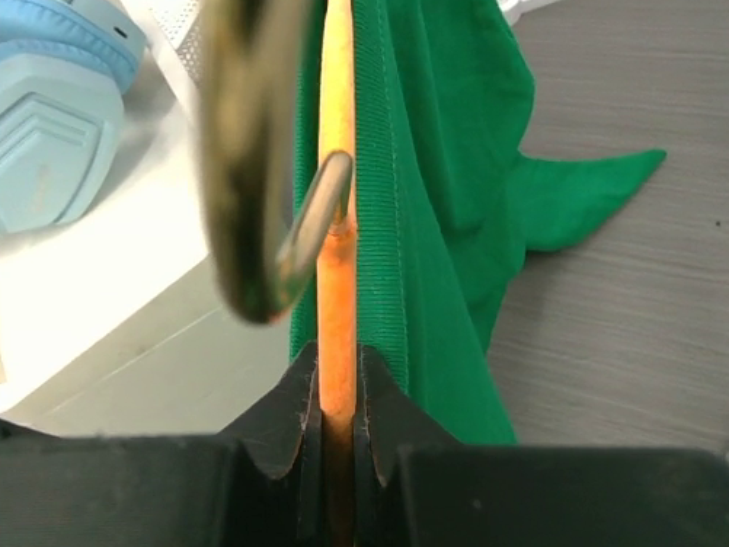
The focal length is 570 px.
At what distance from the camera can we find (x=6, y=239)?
364 mm

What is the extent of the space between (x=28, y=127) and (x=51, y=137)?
1.2 centimetres

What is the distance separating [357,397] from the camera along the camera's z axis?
10.5cm

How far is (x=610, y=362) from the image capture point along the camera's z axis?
1.602 feet

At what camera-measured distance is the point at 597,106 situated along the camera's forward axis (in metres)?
0.618

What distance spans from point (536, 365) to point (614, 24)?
0.433 m

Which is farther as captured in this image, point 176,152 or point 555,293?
point 555,293

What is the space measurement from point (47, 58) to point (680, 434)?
0.507m

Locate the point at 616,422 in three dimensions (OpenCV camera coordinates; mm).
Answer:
(206, 122, 466)

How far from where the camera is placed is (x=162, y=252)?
13.06 inches

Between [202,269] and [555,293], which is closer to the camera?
[202,269]

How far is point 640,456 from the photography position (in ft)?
0.111

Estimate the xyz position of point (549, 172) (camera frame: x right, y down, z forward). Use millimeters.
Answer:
(180, -99, 561)

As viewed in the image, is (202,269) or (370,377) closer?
(370,377)

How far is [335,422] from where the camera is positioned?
0.101m

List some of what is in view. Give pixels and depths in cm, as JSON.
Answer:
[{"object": "light blue headphones", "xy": [2, 99], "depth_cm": 28.4}]

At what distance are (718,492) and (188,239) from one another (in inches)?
12.81

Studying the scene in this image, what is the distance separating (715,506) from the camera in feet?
0.104
